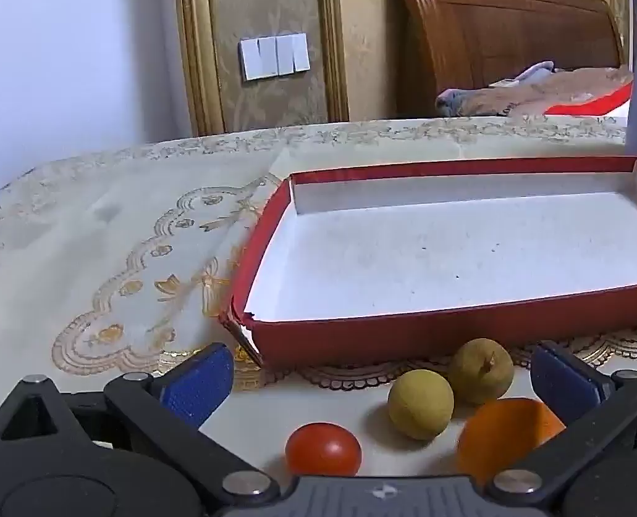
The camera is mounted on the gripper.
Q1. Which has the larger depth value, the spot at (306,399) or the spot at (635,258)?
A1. The spot at (635,258)

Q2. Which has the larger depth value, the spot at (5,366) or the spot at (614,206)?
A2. The spot at (614,206)

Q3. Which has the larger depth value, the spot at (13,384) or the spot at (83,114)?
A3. The spot at (83,114)

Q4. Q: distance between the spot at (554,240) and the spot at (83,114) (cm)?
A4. 91.1 centimetres

